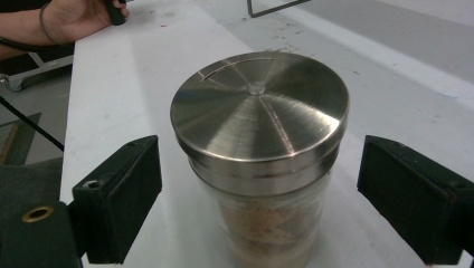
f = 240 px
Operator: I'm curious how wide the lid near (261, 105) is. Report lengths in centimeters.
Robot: 4.3 cm.
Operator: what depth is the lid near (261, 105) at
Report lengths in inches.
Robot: 2.5 in.
